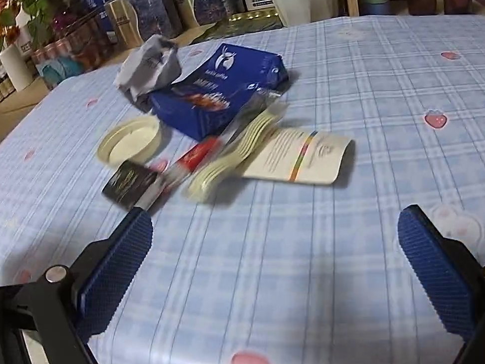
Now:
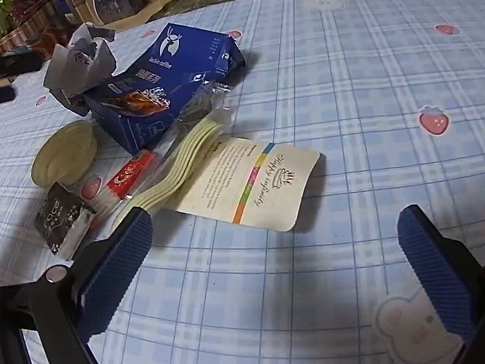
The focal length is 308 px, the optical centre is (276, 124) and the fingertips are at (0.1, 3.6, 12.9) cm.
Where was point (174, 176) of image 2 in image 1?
[241, 151]
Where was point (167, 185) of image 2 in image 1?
[235, 157]
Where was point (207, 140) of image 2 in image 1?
[267, 126]
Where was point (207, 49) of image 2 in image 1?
[259, 65]
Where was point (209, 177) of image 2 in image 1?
[269, 151]
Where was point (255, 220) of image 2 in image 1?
[307, 177]
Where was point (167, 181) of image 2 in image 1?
[235, 154]
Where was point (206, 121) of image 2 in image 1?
[265, 114]
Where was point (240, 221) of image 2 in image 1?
[295, 179]
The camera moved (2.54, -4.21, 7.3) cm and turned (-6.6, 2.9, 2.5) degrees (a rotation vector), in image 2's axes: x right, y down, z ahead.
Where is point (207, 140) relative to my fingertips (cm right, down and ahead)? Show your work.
In image 1: (267, 126)
Lens distortion: small
Corrected for the turn = (267, 126) rotated by (6.6, -2.9, -2.5) degrees = (251, 91)
Disparity in y = 91 - 140 = -49 px
Pixels from centre = 91 - 124 = -33 px
Depth = (focal length * move down - pixels from centre * move ahead) / disparity = (308 * (-4.21) - (-33) * 7.3) / (-49) = (-1296.68 - (-240.9)) / (-49) = -1055.78 / (-49) = 21.5 cm
Right of the camera: about -5.0 cm
Down from the camera: about 1.2 cm
Offset = (right, down, depth) - fingertips = (-5.0, 1.2, 21.5) - (0.1, 3.6, 12.9) = (-5.1, -2.4, 8.6) cm
Between the fingers? no
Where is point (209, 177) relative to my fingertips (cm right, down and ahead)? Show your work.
In image 1: (269, 151)
Lens distortion: small
Corrected for the turn = (269, 151) rotated by (6.6, -2.9, -2.5) degrees = (254, 116)
Disparity in y = 116 - 177 = -61 px
Pixels from centre = 116 - 124 = -8 px
Depth = (focal length * move down - pixels from centre * move ahead) / disparity = (308 * (-4.21) - (-8) * 7.3) / (-61) = (-1296.68 - (-58.4)) / (-61) = -1238.28 / (-61) = 20.3 cm
Right of the camera = (x - centre x) * depth / focal length = (209 - 276) * 20.3 / 308 = -4.4 cm
Down from the camera = (y - centre y) * depth / focal length = (177 - 124) * 20.3 / 308 = 3.5 cm
Offset = (right, down, depth) - fingertips = (-4.4, 3.5, 20.3) - (0.1, 3.6, 12.9) = (-4.5, -0.1, 7.4) cm
Between the fingers? no
